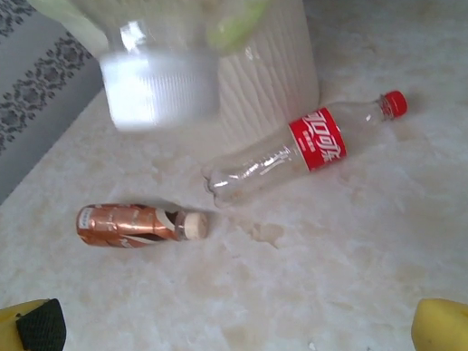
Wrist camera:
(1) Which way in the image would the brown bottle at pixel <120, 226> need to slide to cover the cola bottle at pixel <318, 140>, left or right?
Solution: Right.
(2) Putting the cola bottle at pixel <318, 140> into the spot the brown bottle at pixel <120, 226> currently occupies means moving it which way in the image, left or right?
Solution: Left.
